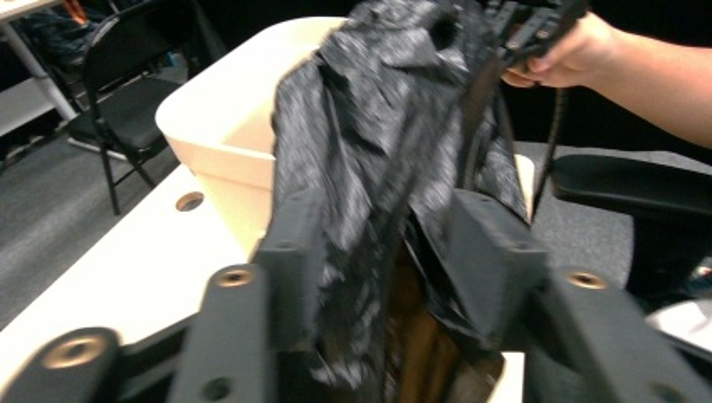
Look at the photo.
Relative to the camera, point 96,103 sits at a depth of 1043 mm.
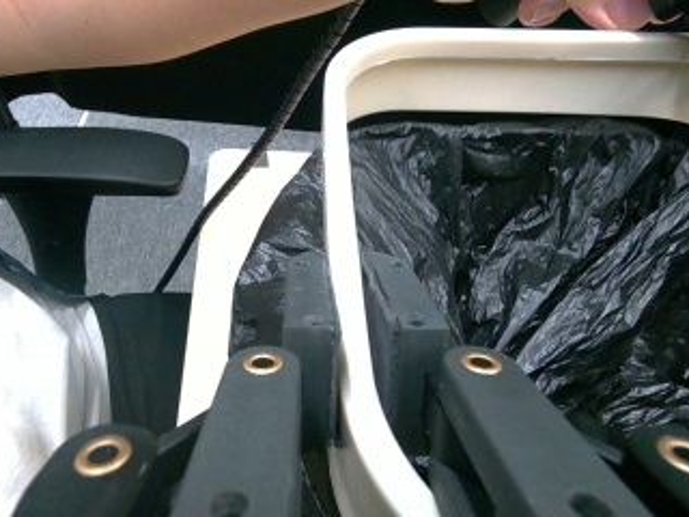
Relative to the camera, the chair armrest near 57,162 sits at a depth of 463 mm.
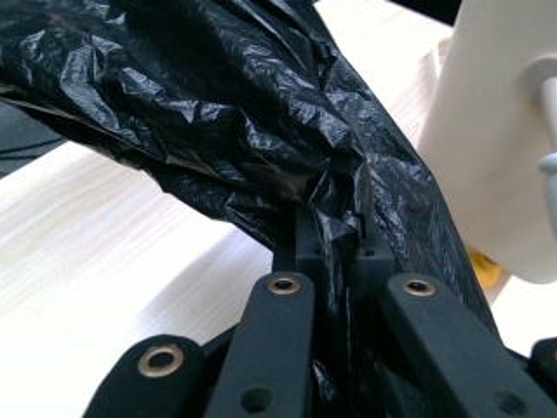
Relative to the camera, the bag near 234,131 sits at a depth of 106 mm.
